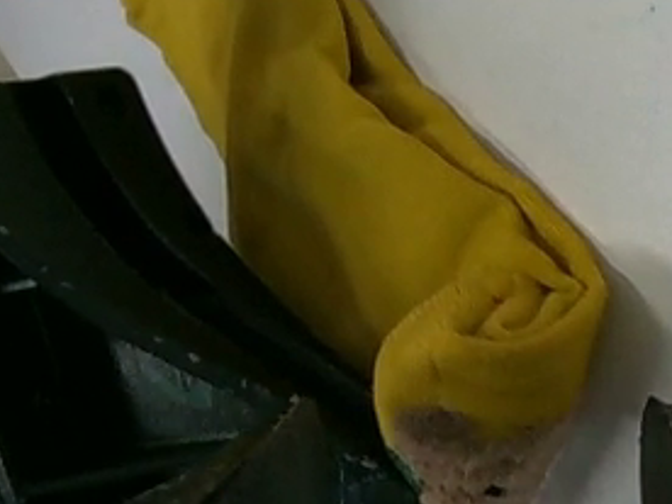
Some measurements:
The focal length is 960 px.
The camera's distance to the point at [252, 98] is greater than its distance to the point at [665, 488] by 100 mm.
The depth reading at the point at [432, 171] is 174 mm.
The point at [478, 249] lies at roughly 163 mm from the camera.
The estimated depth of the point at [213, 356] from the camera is 182 mm.
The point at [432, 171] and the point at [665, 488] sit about 79 mm from each other.
